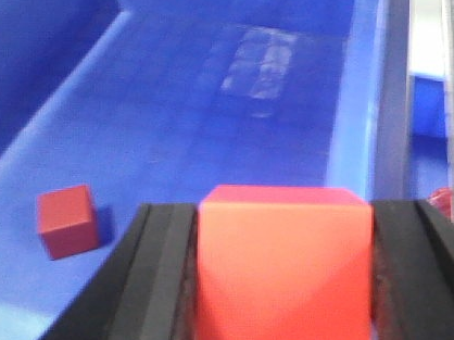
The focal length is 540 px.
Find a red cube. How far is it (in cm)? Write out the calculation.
Pixel: (68, 231)
Endpoints: (59, 190), (74, 253)
Size in pixels = sqrt((74 - 59)^2 + (253 - 190)^2) = 65 px
Actual size ≈ 4.8 cm
Distance from the camera = focal length * actual size / size in pixels = 540 * 4.8 / 65 = 39.9 cm
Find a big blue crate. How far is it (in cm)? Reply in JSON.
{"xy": [151, 39], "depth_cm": 61.4}
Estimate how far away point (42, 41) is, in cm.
55.2
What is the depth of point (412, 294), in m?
0.081
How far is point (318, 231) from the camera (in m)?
0.100
